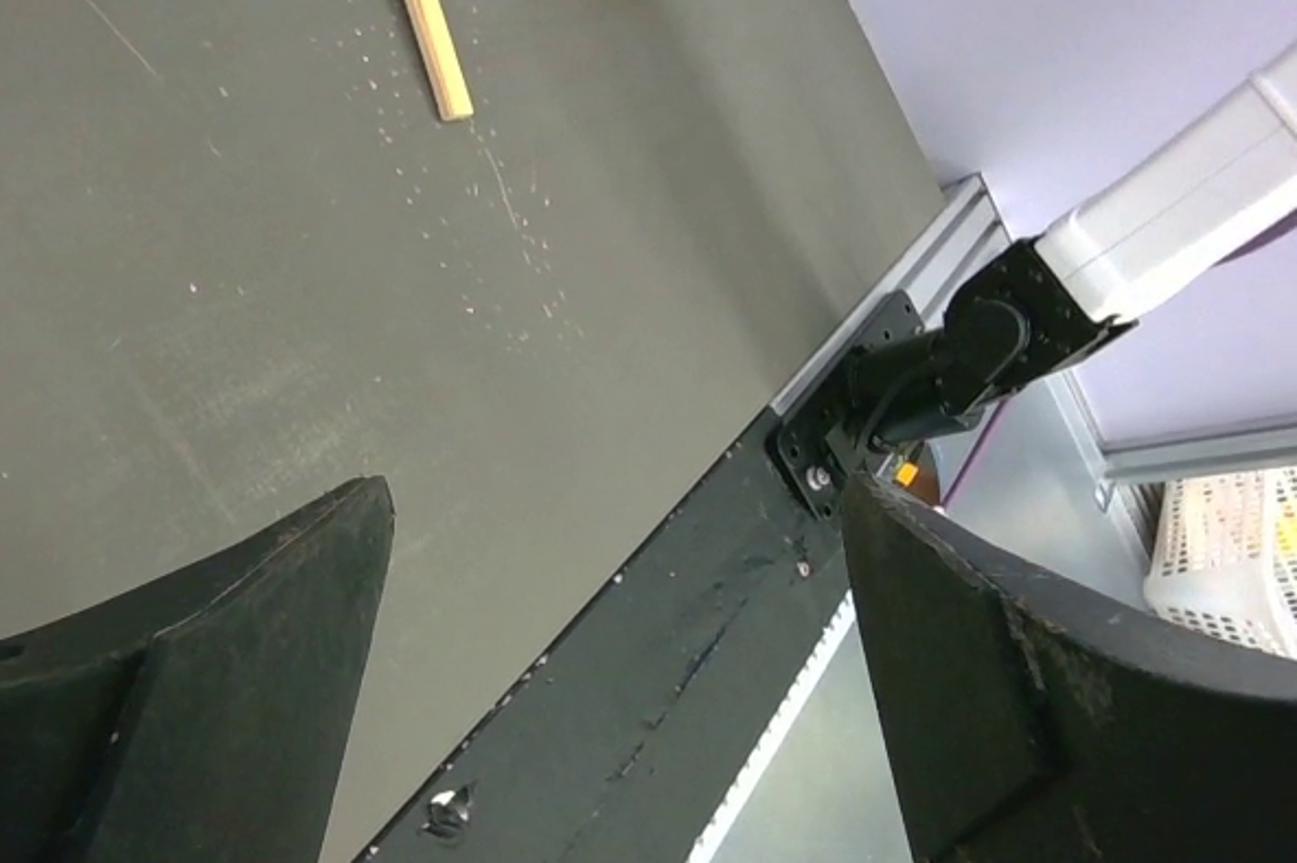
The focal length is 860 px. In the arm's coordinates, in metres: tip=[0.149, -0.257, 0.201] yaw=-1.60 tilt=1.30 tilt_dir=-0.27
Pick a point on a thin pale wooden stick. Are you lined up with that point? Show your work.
Thin pale wooden stick: pixel (456, 88)
Where the gripper would land if lowered vertically: (257, 585)
Error right in the picture ≈ 0.050 m
Error up in the picture ≈ 0.216 m
Picture right, in the arm's axes = (cos(yaw), sin(yaw)) = (cos(-1.60), sin(-1.60)) = (-0.029, -1.000)
Picture up, in the arm's axes = (-sin(yaw), cos(yaw)) = (1.000, -0.029)
Move = error right × picture right + error up × picture up = 0.050 × (-0.029, -1.000) + 0.216 × (1.000, -0.029) = (0.215, -0.056) m
Goal = tip + move = (0.149, -0.257) + (0.215, -0.056) = (0.364, -0.313) m
Distance to move = √(0.215² + (-0.056)²) = 0.222 m
Lined up (within 0.02 m)? 0.222 ≥ 0.02, so no
